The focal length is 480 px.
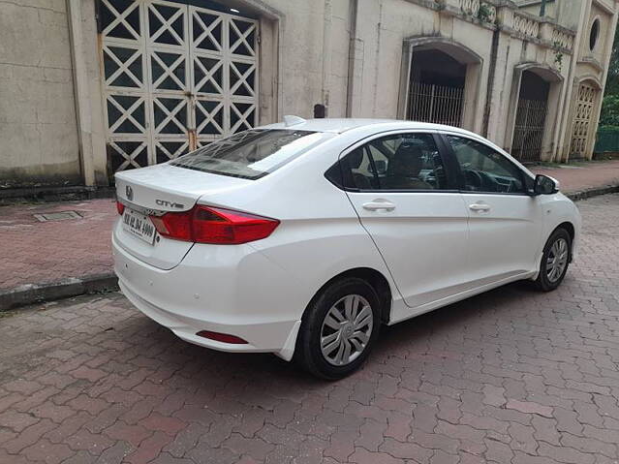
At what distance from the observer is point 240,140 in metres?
3.61

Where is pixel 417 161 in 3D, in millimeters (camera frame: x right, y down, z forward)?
(789, -515, 3477)

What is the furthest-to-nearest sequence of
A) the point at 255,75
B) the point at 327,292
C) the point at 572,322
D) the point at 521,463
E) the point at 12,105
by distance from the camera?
the point at 255,75 → the point at 12,105 → the point at 572,322 → the point at 327,292 → the point at 521,463

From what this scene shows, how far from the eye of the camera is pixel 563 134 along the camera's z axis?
64.1ft

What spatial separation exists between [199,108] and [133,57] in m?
1.40

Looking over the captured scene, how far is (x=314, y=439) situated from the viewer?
8.21ft

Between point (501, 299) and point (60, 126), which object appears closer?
point (501, 299)

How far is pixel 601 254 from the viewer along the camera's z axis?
21.2 feet

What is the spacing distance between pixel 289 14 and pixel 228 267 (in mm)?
8081

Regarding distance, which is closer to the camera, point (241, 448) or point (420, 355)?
point (241, 448)

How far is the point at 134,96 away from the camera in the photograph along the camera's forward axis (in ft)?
26.2

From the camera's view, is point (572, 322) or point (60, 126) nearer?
point (572, 322)

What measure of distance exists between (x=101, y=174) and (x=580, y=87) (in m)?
20.2

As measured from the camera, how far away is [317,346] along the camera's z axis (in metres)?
2.87

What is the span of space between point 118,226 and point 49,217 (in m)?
3.68

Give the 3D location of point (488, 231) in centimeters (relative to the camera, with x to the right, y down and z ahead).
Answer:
(144, -1, 384)

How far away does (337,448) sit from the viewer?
2431mm

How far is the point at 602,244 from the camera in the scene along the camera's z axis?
709 centimetres

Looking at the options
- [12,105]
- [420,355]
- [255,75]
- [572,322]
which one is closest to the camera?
[420,355]

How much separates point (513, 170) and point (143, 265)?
3210 millimetres

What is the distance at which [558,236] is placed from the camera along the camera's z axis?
15.5 ft

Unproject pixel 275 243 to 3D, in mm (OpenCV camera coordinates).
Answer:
(-183, 62, 2574)

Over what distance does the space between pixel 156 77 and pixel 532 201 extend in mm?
6491
